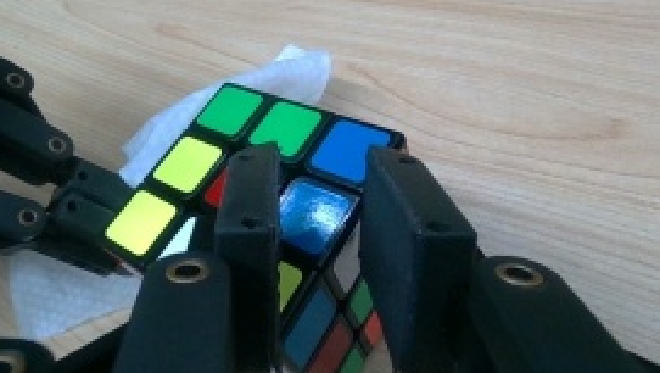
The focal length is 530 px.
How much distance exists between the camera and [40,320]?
0.182m

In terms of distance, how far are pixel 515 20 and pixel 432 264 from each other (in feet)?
0.540

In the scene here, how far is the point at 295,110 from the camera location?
0.386ft

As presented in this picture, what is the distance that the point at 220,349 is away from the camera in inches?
2.19

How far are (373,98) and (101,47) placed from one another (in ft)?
0.532

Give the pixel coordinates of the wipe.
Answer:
[291, 69]

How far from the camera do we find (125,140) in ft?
0.744

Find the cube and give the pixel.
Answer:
(278, 137)

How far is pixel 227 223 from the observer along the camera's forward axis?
7.3 centimetres

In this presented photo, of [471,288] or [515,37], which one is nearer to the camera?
[471,288]

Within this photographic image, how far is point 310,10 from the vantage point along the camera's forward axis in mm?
246

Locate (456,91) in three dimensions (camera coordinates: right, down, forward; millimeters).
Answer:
(45, -35, 197)

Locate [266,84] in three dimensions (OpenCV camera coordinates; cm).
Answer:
(-2.4, -3.8, 19.2)

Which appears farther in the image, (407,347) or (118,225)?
(118,225)

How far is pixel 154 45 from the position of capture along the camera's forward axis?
262mm

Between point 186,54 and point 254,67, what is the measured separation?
4.1cm

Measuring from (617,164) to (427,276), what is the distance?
0.385 feet

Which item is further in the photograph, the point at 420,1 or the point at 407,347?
the point at 420,1

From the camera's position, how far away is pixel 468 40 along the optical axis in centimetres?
21.0
